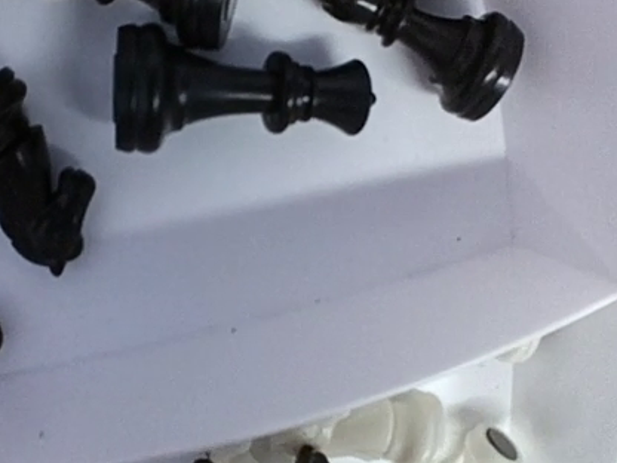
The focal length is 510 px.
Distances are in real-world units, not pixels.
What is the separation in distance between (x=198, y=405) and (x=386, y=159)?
0.172ft

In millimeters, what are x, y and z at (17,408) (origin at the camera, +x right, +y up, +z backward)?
(-46, -29, -69)

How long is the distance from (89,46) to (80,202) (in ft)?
0.082

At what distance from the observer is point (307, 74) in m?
0.075

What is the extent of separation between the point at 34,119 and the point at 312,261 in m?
0.053

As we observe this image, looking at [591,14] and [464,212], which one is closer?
[591,14]

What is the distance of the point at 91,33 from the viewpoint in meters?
0.071

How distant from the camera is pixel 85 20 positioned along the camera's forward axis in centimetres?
7.0

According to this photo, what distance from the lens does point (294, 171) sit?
0.086 m

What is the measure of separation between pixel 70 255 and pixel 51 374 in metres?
0.023

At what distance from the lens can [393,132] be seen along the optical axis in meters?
0.090

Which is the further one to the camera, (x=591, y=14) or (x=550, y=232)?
(x=550, y=232)

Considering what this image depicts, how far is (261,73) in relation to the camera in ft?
0.235

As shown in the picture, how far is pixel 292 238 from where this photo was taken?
3.49 inches

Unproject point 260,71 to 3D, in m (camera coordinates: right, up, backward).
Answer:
(-0.007, 0.023, -0.072)

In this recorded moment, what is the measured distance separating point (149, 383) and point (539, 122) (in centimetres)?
8.1

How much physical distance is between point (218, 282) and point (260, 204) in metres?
0.015

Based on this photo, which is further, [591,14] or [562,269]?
[562,269]

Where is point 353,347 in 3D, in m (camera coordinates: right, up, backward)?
(0.007, -0.018, -0.076)

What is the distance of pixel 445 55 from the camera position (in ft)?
0.254

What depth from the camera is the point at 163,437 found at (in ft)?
0.200
